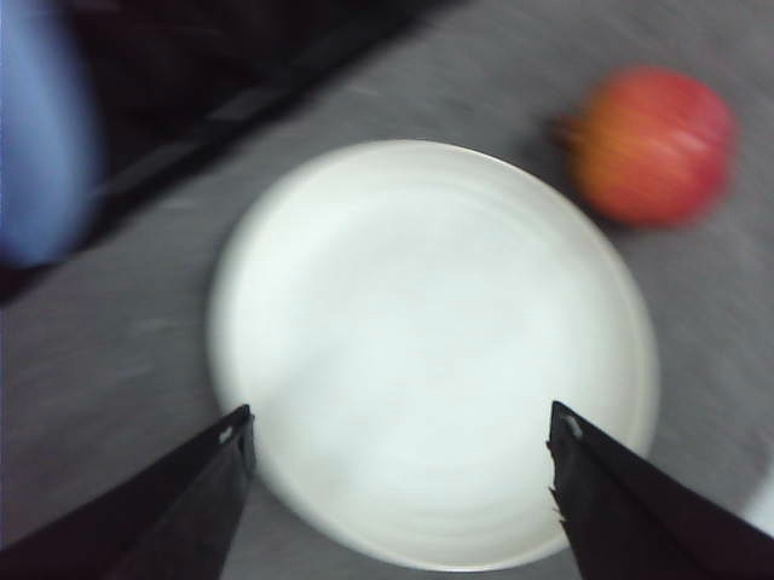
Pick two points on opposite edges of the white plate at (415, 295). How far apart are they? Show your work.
True size ≈ 20.8 cm
Opposite edges: (295, 509), (560, 197)
Size in pixels = √((560 − 295)² + (509 − 197)²) = 409 px
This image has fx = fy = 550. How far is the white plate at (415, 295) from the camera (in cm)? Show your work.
Distance from the camera = focal length × true size ÷ size in pixels = 550 × 20.8 ÷ 409 = 28.0 cm
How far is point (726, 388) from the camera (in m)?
0.306
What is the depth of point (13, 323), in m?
0.258
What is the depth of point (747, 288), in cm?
32.7
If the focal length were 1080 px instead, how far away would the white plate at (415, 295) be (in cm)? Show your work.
Distance from the camera = focal length × true size ÷ size in pixels = 1080 × 20.8 ÷ 409 = 54.9 cm
